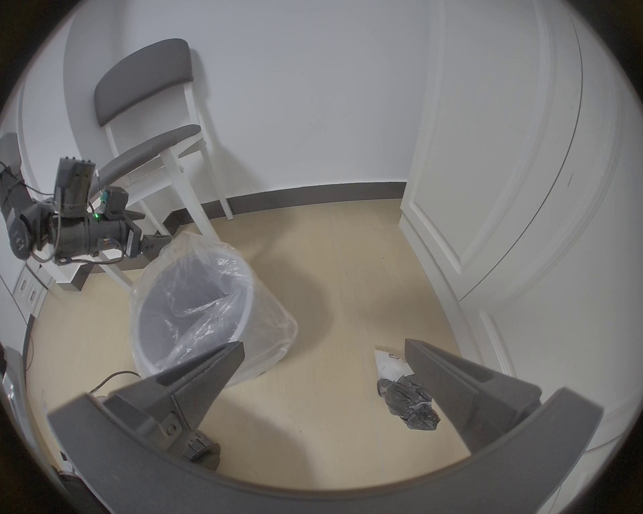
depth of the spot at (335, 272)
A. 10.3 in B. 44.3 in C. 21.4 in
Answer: C.
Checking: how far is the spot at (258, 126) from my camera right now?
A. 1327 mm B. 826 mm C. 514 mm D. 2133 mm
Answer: C.
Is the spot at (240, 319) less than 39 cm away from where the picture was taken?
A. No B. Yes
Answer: B.
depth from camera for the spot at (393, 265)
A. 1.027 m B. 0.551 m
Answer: B.
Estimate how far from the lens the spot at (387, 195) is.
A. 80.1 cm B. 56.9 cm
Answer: A.
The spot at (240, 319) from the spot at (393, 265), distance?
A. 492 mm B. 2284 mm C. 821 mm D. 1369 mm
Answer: A.
